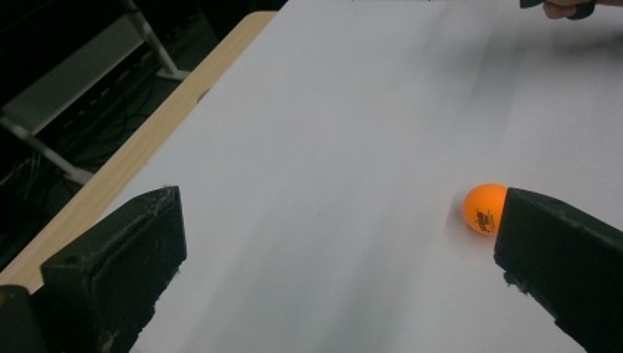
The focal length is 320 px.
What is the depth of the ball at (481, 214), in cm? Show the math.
True size: about 3.8 cm
Endpoints: (478, 232), (487, 184)
Size in the image = sqrt((487 - 478)^2 + (232 - 184)^2) = 49 px
Distance from the camera = focal length * true size / size in the image = 320 * 3.8 / 49 = 24.8 cm
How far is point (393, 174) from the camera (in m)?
0.318
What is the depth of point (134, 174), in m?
0.430
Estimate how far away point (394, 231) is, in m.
0.282
